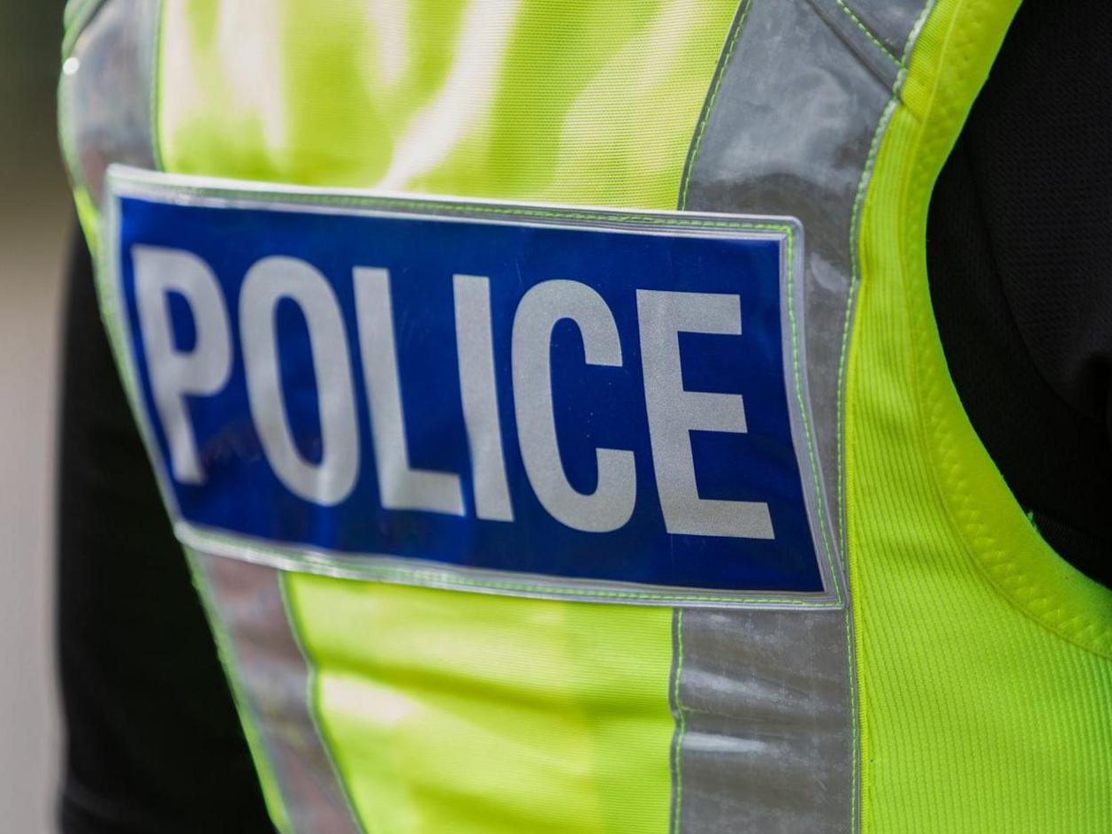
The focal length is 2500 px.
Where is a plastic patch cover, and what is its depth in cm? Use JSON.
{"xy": [468, 388], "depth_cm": 75.0}
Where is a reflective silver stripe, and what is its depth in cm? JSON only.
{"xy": [278, 694], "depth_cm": 83.9}
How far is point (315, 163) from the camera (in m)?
0.768
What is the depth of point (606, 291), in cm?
72.1
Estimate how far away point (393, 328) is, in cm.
75.8
